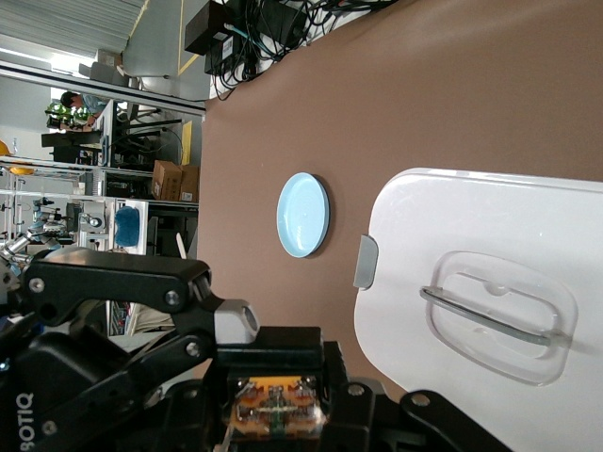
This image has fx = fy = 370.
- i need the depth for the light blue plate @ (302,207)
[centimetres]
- 79.0 centimeters
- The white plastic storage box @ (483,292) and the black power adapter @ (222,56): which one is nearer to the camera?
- the white plastic storage box
